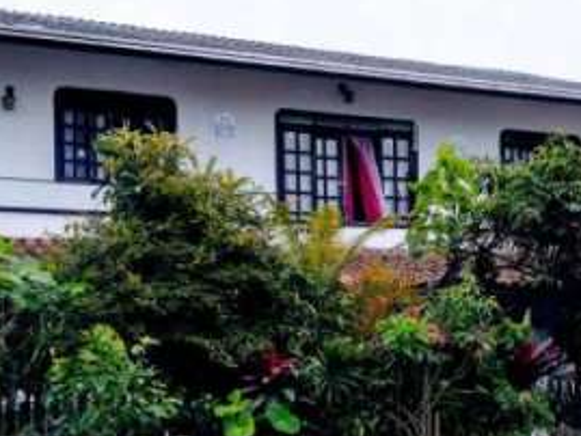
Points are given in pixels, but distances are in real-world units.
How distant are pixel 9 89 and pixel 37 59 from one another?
65 centimetres

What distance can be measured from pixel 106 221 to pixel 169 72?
827cm

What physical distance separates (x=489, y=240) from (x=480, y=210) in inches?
20.5

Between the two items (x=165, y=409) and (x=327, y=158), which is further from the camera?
(x=327, y=158)

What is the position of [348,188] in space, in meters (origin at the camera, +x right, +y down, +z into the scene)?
(1.03, -0.50, 18.52)

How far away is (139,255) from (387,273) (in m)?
2.60

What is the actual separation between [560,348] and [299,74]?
8425mm

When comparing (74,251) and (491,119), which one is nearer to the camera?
(74,251)

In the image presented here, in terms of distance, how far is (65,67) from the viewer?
16822mm

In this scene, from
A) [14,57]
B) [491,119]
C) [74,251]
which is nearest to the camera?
[74,251]

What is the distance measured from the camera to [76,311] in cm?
898

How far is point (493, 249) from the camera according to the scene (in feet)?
36.7

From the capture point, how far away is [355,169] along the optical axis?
18.7 metres

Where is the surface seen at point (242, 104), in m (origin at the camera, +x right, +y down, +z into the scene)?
(-0.77, -1.88, 17.93)

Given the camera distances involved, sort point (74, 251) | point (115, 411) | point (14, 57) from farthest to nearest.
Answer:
point (14, 57)
point (74, 251)
point (115, 411)

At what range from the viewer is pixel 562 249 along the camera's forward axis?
10721 mm

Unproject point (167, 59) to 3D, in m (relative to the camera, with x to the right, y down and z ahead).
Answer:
(-1.92, -2.49, 17.21)

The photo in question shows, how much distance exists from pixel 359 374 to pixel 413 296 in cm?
126

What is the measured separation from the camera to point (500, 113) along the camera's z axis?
1979cm

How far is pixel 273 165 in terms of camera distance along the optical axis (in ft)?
58.9

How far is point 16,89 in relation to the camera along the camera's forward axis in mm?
16537

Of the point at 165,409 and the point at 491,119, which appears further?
the point at 491,119

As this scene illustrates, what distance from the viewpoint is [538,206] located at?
406 inches
